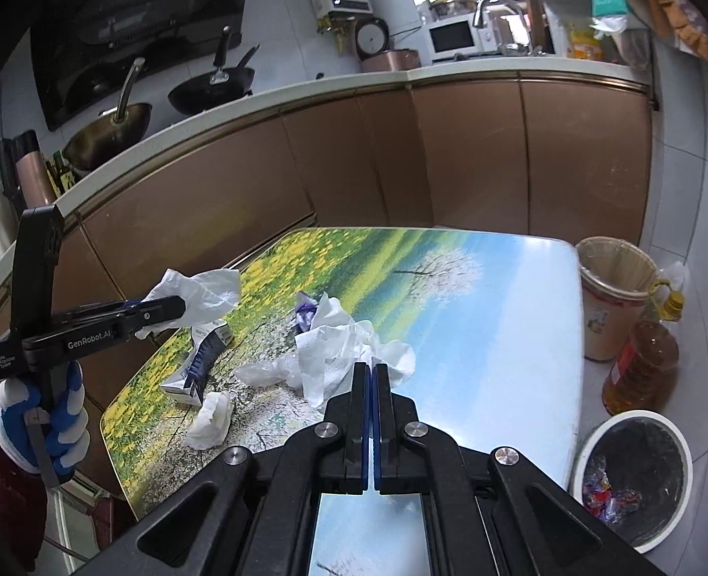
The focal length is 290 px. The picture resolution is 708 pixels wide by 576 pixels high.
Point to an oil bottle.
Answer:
[644, 362]

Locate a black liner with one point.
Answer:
[644, 466]

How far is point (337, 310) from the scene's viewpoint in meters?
0.164

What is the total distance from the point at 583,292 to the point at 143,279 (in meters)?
1.053

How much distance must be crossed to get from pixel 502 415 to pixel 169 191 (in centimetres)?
70.9

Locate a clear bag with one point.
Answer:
(269, 374)

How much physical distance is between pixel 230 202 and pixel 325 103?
1.351ft

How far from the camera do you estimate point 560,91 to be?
57.3 centimetres

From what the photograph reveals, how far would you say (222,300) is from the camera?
0.787ft

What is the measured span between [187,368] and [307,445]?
321 millimetres

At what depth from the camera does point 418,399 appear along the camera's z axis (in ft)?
0.788

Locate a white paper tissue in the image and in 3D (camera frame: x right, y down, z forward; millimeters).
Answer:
(349, 348), at (-2, 30, 141)

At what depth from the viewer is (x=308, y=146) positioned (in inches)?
29.69

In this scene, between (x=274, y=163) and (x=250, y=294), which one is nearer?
(x=250, y=294)

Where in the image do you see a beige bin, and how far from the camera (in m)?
(613, 277), 0.606 m

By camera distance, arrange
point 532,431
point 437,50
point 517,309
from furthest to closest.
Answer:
point 437,50 > point 517,309 > point 532,431

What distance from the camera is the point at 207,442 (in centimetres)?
24.7

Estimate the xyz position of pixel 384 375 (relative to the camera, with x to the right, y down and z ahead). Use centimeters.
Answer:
(1.2, 3.4, 11.0)

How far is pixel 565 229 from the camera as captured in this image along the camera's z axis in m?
0.841

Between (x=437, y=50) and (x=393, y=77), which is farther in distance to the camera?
(x=437, y=50)

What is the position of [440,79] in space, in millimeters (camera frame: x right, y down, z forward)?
(308, -779, 841)

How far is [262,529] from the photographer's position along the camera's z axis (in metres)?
0.041
